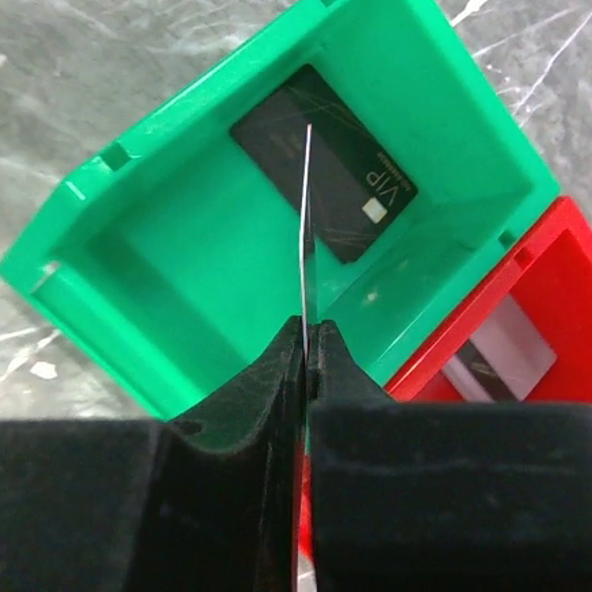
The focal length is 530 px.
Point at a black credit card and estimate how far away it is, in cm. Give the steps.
Location: (359, 188)
Opposite edges: (287, 199), (367, 130)
Size in the image = √((367 − 287)² + (199 − 130)²) = 106 px
Physical size ≈ 5.4 cm
Distance = focal length × physical size ÷ size in the image = 530 × 5.4 ÷ 106 = 27.0 cm
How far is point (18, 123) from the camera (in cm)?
21.8
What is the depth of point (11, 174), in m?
0.218
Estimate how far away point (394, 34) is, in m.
0.206
